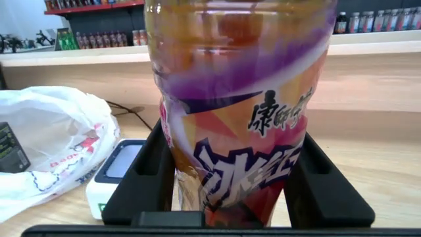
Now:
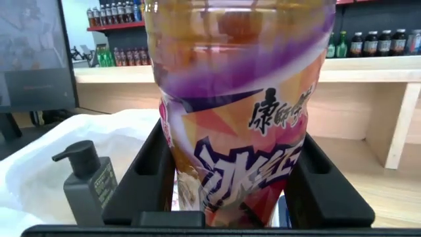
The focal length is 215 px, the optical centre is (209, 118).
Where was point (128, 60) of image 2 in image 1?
[91, 45]
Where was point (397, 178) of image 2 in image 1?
hidden
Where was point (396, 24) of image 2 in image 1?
[340, 6]
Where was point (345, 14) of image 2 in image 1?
out of view
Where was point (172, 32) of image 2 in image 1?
on the gripper
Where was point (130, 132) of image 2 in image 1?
[32, 103]
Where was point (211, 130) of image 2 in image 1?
moved
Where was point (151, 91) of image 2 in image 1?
[78, 72]
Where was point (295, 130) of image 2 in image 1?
on the gripper
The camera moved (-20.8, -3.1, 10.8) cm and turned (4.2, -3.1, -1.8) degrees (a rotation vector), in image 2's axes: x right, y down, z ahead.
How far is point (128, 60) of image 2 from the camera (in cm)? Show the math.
In image 1: (91, 45)
Lens distortion: small
Corrected for the turn = (91, 45) rotated by (-4.2, 3.1, 1.8) degrees = (110, 61)
Disparity in x = 110 - 128 = -18 px
Pixels from centre = 110 - 209 = -99 px
Depth = (focal length * move right - pixels from centre * move ahead) / disparity = (215 * (-20.8) - (-99) * 10.8) / (-18) = (-4472 - (-1069.2)) / (-18) = -3402.8 / (-18) = 189.0 cm
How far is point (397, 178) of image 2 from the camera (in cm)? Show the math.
In image 1: hidden, so can't triangulate
Estimated depth ≈ 34.1 cm
